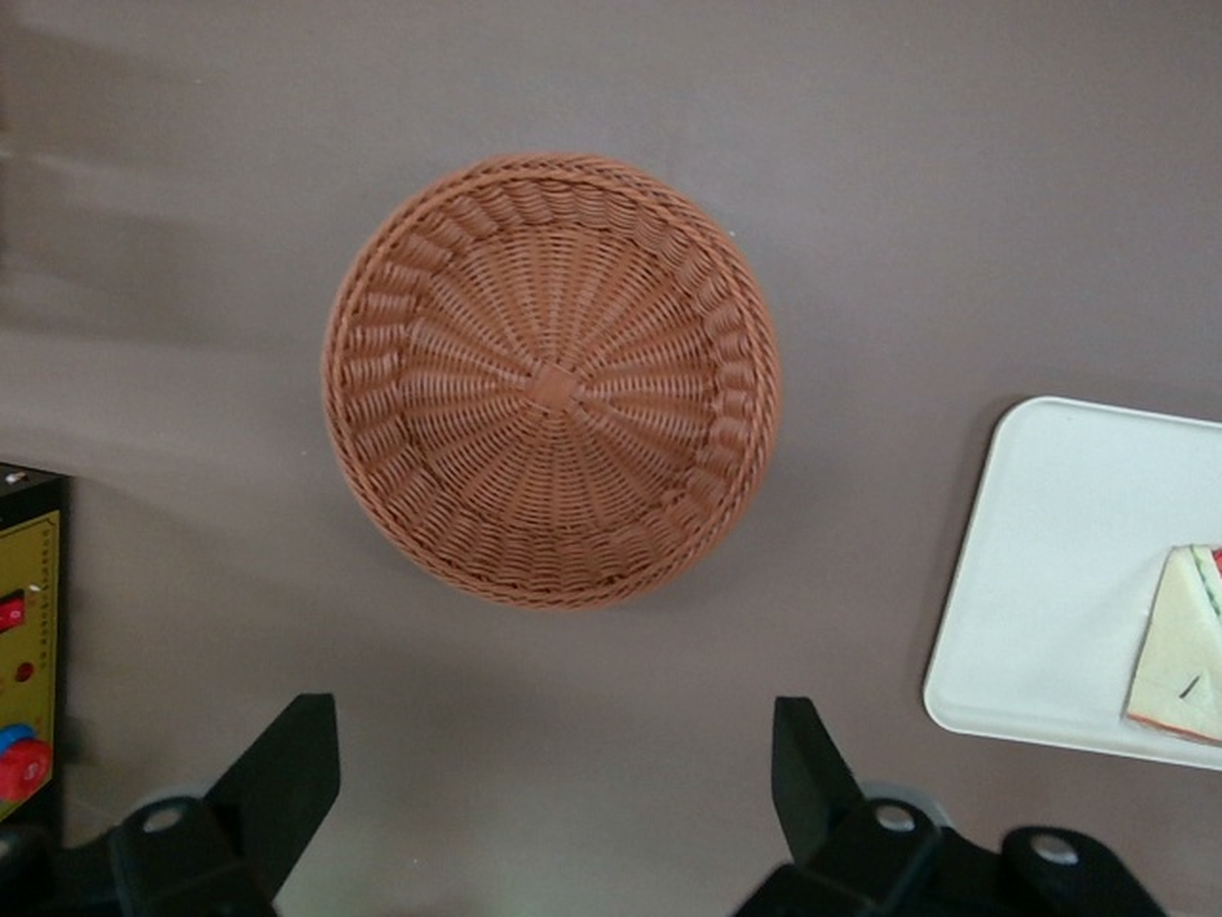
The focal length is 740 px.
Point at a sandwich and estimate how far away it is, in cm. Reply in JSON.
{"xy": [1182, 640], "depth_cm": 53.7}
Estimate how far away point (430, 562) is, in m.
0.501
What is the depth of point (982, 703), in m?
0.578
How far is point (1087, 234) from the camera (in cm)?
49.8
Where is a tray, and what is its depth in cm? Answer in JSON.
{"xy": [1068, 575], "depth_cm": 55.2}
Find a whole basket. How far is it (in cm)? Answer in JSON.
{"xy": [554, 383], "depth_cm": 51.1}
